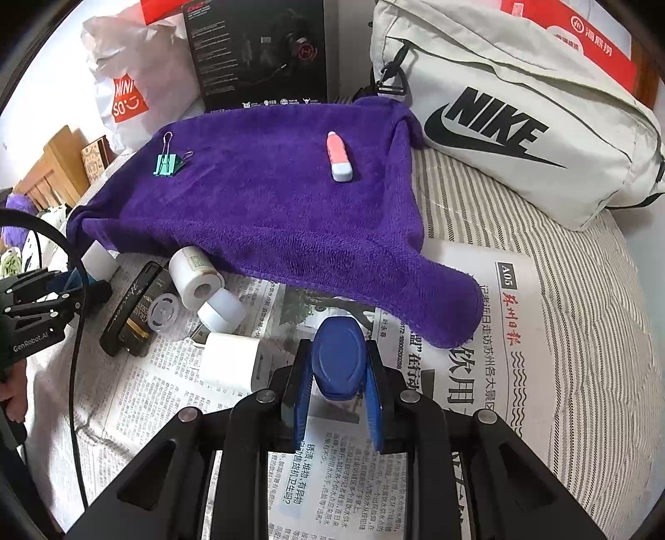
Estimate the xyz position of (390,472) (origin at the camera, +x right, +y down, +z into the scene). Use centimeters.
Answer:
(2.5, 9.1, 9.7)

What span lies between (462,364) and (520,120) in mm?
207

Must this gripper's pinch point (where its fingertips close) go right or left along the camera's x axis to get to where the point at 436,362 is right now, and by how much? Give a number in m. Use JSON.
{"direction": "right", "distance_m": 0.052}

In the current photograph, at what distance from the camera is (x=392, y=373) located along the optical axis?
0.091 m

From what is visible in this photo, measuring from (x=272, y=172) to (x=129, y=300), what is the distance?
165 mm

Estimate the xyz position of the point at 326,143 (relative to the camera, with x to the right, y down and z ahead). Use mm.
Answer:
(-11, -147, 240)

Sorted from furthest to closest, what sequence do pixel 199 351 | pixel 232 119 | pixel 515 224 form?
pixel 232 119, pixel 515 224, pixel 199 351

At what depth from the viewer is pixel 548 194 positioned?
0.573ft

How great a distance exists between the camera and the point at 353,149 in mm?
231

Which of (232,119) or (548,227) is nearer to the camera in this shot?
(548,227)

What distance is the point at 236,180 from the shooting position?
21.2 cm

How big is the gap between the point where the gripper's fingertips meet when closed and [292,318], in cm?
3.5

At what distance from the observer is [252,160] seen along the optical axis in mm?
230

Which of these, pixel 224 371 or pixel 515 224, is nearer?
pixel 224 371

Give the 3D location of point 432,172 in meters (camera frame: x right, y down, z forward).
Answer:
(0.092, -0.109, 0.222)

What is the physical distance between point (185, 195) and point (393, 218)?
0.201 m

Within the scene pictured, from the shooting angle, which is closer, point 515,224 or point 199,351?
point 199,351

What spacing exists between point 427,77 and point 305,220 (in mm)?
184

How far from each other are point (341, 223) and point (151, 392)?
0.565ft

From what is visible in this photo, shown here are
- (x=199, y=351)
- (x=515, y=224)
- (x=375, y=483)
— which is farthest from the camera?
(x=515, y=224)

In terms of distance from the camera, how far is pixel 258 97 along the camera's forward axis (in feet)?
0.971

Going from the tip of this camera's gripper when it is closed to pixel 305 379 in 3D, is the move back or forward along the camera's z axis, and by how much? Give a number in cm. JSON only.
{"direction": "back", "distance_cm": 4.2}

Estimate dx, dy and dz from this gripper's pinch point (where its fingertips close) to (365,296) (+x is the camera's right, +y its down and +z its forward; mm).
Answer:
(14, -29, 12)

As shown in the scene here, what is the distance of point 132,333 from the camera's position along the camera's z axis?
12.7 centimetres

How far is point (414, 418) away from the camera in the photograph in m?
0.065

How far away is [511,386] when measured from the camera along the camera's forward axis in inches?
4.42

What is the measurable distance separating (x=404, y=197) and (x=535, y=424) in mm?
161
